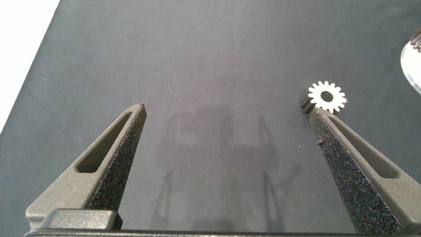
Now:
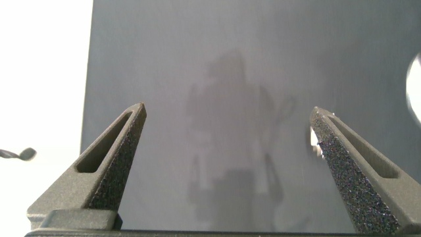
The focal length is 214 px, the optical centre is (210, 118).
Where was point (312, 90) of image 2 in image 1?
[306, 57]
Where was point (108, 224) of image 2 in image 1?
on the gripper
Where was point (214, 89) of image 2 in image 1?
[199, 49]
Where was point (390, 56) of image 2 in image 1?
[382, 34]
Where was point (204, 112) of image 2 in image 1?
[185, 70]
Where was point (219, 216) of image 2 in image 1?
[191, 191]
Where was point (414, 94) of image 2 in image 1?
[411, 67]
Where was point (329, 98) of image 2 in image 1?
[325, 65]
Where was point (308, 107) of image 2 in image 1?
[302, 72]
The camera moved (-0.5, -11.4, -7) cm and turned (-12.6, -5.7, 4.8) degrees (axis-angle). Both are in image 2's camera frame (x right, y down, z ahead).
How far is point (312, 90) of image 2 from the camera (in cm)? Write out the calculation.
In image 1: (306, 57)
Lens distortion: small
Without the rotation = (306, 57) rotated by (12.6, 5.7, -4.8) degrees = (336, -14)
Parallax in y = -14 - 90 = -104 px
Pixels from centre = -14 - 118 = -132 px
Depth = (focal length * move down - pixels from centre * move ahead) / parallax = (214 * (-11.4) - (-132) * (-7)) / (-104) = (-2439.6 - 924) / (-104) = -3363.6 / (-104) = 32.3 cm
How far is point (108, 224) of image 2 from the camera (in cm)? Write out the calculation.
In image 1: it moves with the camera, so can't triangulate
Estimated depth: about 5.9 cm
